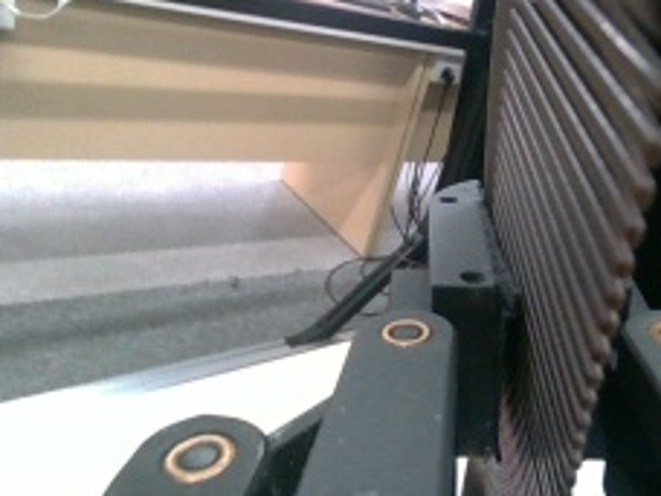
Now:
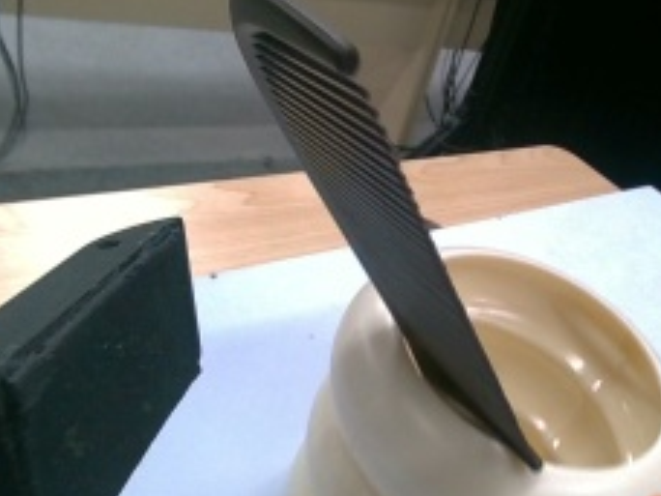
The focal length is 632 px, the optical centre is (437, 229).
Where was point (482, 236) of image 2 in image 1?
hidden
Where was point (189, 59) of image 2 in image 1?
[158, 179]
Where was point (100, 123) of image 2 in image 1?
[65, 251]
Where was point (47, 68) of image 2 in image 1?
[14, 197]
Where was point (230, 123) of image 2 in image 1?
[197, 243]
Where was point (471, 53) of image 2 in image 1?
[432, 164]
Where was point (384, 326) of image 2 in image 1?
out of view
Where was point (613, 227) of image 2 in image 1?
hidden
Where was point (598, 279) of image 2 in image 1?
hidden
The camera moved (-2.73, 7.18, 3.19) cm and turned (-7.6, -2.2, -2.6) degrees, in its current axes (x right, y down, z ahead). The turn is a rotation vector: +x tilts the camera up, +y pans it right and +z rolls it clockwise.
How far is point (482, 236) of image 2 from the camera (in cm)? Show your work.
Same point in image 1: hidden, so can't triangulate
Depth by eye ≈ 40.3 cm
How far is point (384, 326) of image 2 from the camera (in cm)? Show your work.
Same point in image 1: out of view, so can't triangulate
Depth by eye ≈ 16.2 cm
